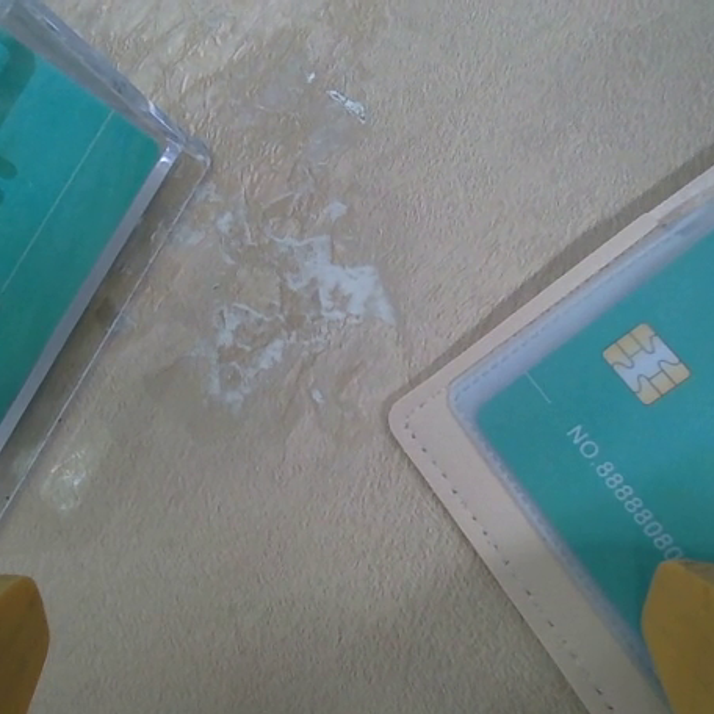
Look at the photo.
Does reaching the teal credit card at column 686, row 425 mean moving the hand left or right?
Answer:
I'm going with right.
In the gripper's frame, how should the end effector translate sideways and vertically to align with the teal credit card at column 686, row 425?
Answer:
Shift 2.2 in right and 0.8 in up.
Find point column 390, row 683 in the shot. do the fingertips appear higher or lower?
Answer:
The fingertips are higher in the shot.
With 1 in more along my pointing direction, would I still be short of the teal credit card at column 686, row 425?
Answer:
no
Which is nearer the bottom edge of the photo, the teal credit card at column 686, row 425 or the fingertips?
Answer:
The fingertips are nearer the bottom of the photo than the teal credit card at column 686, row 425.
